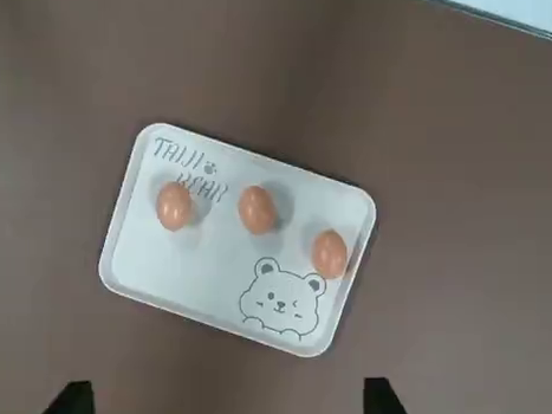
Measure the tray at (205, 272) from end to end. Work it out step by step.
Real size ≈ 31.3 cm
Endpoints: (117, 200), (352, 280)
Size in pixels = √((352 - 117)² + (280 - 200)²) = 248 px
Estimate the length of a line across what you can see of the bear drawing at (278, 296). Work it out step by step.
Real size ≈ 8.8 cm
Endpoints: (250, 287), (316, 309)
Size in pixels = √((316 - 250)² + (309 - 287)²) = 70 px
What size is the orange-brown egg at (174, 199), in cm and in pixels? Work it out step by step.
Real size ≈ 5.7 cm
Endpoints: (174, 182), (174, 230)
Size in pixels = 230 - 182 = 48 px
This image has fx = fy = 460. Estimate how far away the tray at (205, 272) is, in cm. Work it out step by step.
Depth = focal length × real size / size in pixels = 460 × 31.3 / 248 = 58.1 cm
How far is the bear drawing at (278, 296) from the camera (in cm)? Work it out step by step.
Depth = focal length × real size / size in pixels = 460 × 8.8 / 70 = 57.8 cm
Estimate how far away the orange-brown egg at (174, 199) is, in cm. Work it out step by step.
Depth = focal length × real size / size in pixels = 460 × 5.7 / 48 = 54.6 cm
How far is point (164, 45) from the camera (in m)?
0.566
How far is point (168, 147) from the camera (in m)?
0.571
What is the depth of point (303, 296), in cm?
57.9
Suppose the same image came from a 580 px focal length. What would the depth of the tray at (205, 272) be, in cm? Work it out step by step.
Depth = focal length × real size / size in pixels = 580 × 31.3 / 248 = 73.2 cm
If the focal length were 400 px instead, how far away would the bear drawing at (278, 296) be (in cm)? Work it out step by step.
Depth = focal length × real size / size in pixels = 400 × 8.8 / 70 = 50.3 cm
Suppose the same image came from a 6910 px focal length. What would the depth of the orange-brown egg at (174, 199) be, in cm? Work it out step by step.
Depth = focal length × real size / size in pixels = 6910 × 5.7 / 48 = 820.6 cm
